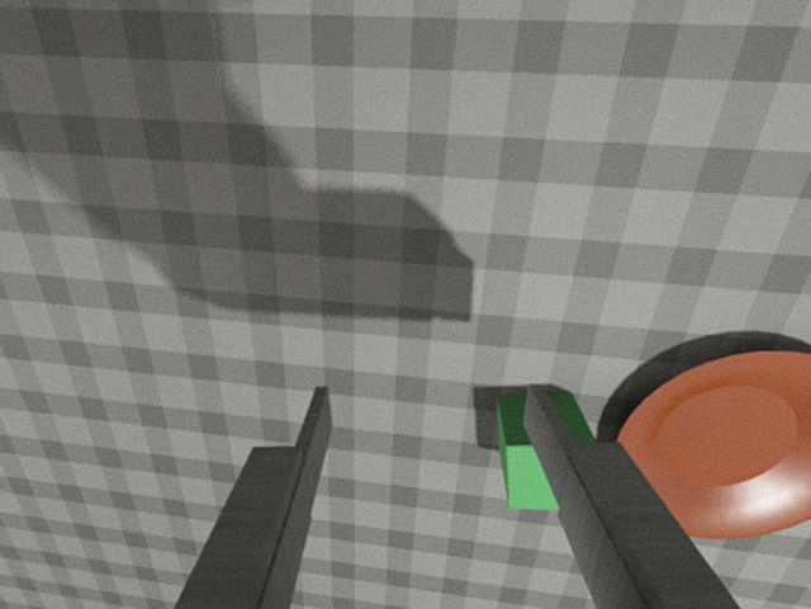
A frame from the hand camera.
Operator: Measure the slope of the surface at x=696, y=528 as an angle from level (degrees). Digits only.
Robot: 23
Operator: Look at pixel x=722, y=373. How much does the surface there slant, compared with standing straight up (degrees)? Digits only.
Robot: 65
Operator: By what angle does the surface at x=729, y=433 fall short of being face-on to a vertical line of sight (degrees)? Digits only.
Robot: 0
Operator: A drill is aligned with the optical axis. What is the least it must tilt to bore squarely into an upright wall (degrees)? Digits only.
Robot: 67
